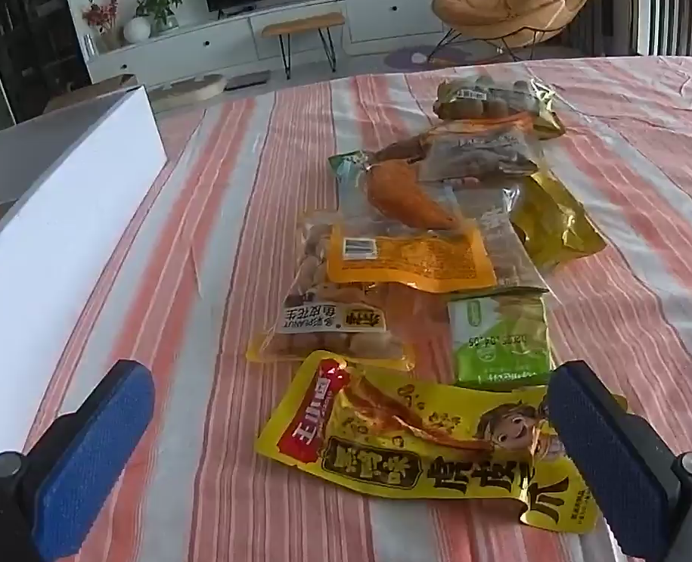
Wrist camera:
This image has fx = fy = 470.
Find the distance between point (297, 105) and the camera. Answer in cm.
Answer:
61.0 cm.
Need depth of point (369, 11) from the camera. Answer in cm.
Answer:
247.6 cm.
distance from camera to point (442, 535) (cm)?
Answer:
17.9 cm.
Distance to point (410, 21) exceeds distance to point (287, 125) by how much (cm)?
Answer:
195.1 cm.
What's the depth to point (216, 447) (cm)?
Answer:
23.2 cm.
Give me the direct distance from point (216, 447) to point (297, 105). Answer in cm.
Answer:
50.2 cm.
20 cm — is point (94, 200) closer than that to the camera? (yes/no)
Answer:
No.
